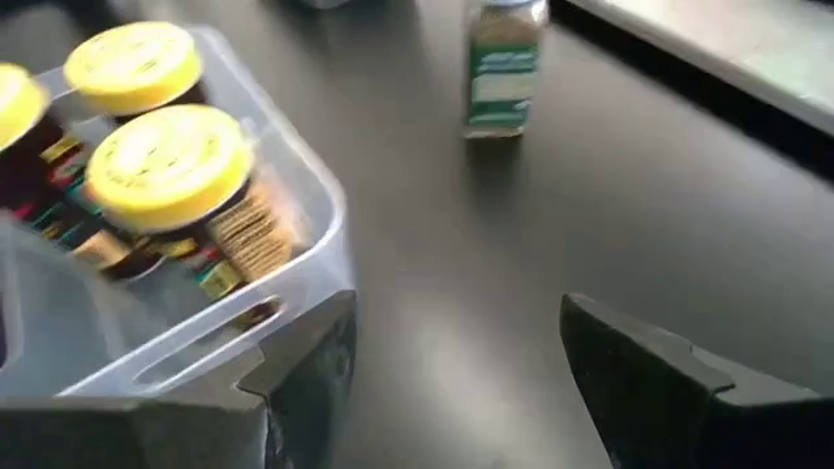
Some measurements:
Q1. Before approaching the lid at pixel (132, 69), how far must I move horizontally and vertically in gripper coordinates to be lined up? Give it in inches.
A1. left 5.2 inches and up 2.4 inches

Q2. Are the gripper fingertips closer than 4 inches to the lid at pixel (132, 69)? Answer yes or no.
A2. no

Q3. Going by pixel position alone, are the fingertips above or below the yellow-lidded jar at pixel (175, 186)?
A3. below

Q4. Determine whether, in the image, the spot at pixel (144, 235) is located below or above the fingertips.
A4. above

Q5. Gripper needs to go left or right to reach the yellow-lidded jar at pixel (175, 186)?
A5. left

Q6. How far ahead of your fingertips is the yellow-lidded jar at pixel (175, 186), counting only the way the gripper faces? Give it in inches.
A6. 1.5 inches

